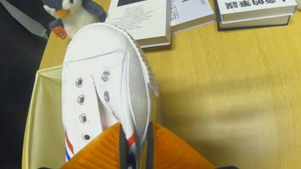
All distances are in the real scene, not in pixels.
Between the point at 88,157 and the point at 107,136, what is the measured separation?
1.04 inches

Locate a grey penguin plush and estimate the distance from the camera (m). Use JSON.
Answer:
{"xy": [70, 7], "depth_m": 0.392}

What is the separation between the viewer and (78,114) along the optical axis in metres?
0.153

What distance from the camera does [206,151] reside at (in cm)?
34.0

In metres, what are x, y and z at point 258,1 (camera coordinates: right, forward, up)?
(0.221, 0.308, 0.176)

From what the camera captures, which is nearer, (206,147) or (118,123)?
(118,123)

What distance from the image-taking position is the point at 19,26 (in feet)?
2.623

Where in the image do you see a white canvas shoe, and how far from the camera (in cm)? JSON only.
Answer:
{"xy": [101, 77], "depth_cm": 14.9}

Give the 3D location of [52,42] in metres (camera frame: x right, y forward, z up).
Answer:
(-0.364, 0.634, 0.168)

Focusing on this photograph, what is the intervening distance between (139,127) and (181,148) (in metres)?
0.039

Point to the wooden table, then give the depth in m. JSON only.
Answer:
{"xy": [284, 89], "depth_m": 0.308}

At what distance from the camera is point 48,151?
0.972 feet

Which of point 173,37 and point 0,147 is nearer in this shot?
point 173,37

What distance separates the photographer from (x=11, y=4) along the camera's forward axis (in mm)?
737

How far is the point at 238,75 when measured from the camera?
0.358m

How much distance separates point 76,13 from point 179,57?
28.2 centimetres

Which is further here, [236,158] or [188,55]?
[188,55]

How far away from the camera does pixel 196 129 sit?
1.183 feet

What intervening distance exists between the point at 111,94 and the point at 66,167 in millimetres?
72

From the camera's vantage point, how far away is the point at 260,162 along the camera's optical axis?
11.35 inches
